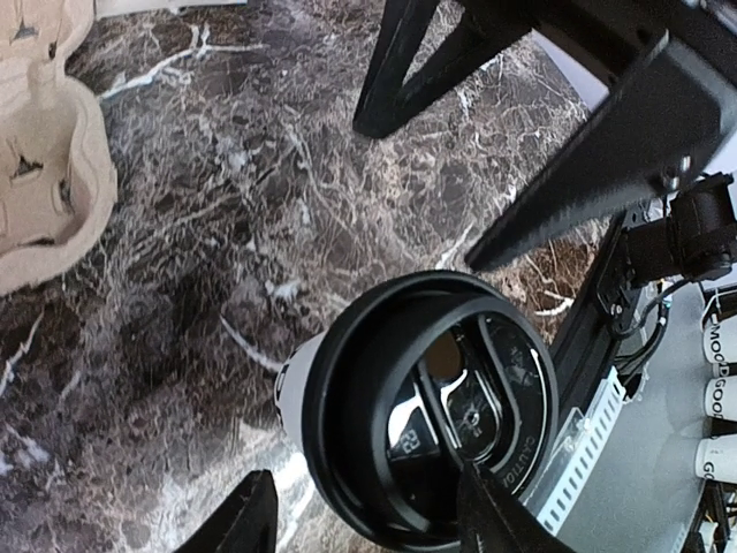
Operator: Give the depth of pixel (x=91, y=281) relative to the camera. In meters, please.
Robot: 0.168 m, roughly.
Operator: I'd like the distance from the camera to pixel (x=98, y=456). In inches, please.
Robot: Maybe 6.0 in.
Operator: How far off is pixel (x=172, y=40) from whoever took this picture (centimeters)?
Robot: Estimated at 21.0 cm.
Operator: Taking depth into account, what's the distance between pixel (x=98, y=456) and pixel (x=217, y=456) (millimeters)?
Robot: ~62 mm
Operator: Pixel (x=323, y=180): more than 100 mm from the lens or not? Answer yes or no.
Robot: Yes
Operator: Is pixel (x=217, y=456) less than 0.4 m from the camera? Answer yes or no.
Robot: Yes
